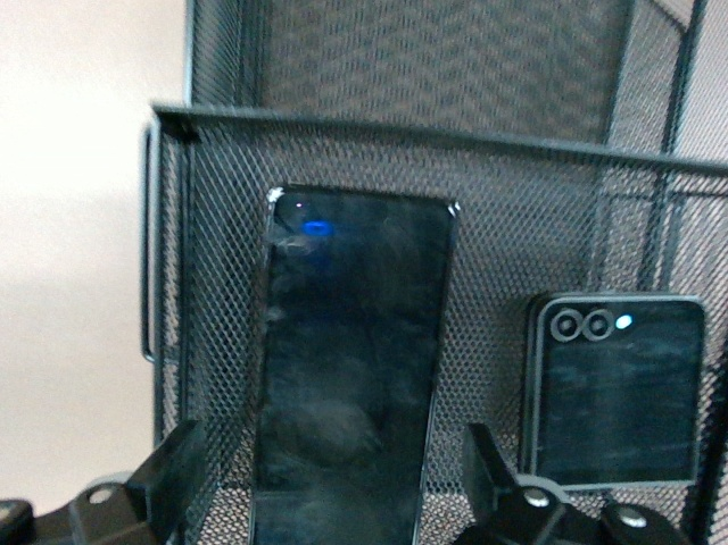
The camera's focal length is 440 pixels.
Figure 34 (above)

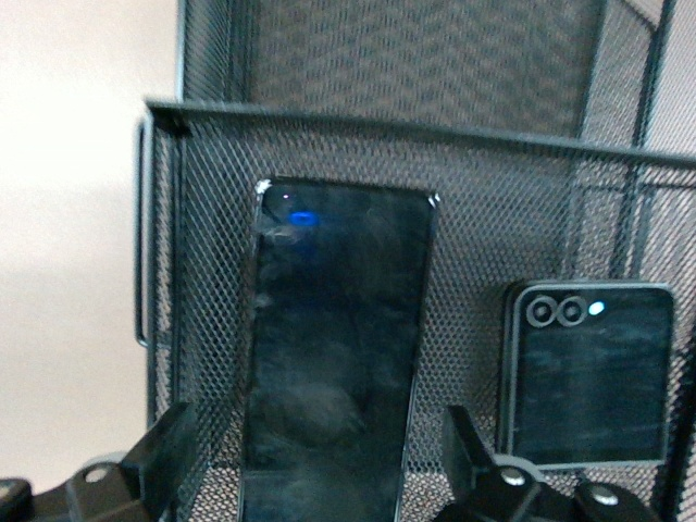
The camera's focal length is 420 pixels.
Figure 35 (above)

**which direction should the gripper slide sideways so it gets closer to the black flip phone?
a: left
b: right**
b: right

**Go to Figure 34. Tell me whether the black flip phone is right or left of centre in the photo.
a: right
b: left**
a: right

